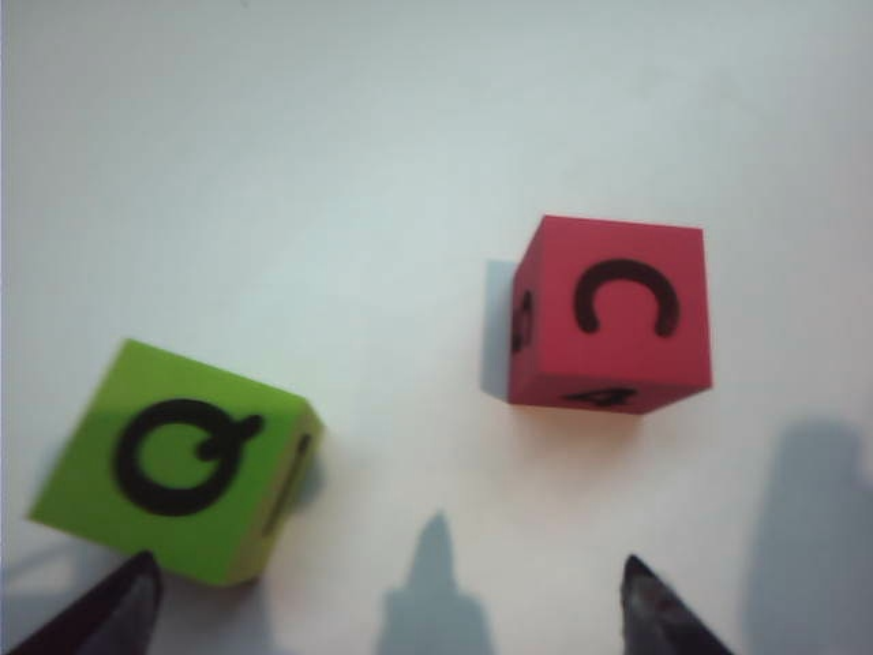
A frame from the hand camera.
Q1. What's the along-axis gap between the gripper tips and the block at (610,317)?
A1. 10 cm.

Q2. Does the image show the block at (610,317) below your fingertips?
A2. No.

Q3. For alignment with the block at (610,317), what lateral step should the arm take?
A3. Right: 6 cm.

